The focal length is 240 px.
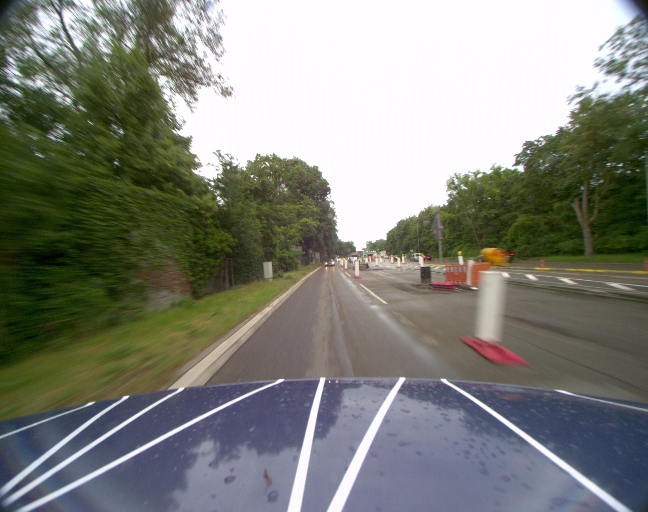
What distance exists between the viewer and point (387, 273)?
21583 mm

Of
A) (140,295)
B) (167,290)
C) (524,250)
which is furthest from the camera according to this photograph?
(524,250)

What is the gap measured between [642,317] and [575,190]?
28.9 metres

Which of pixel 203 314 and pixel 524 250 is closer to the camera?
pixel 203 314

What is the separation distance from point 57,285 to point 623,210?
122ft

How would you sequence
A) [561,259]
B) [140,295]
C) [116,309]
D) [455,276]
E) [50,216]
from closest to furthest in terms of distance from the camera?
[50,216], [116,309], [140,295], [455,276], [561,259]

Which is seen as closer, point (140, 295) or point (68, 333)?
point (68, 333)

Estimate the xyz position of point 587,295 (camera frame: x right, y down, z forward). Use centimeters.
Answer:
(929, 141, 832)

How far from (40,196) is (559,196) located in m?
42.9

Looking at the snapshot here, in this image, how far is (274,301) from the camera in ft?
29.0

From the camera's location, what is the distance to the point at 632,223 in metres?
20.5

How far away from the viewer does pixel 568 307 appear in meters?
6.89

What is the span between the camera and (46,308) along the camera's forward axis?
516 cm

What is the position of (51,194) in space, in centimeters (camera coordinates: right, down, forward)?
(-510, -115, 441)

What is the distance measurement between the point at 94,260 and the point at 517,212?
42431mm

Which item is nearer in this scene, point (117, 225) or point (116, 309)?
point (116, 309)

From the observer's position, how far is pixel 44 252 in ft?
18.9

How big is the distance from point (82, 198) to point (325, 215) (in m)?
40.3

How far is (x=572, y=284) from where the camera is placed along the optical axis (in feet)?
34.2

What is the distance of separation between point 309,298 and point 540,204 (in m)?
35.9

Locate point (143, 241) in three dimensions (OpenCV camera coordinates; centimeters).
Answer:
(-583, -46, 759)

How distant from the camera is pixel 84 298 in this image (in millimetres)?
5792

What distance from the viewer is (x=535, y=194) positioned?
30430mm
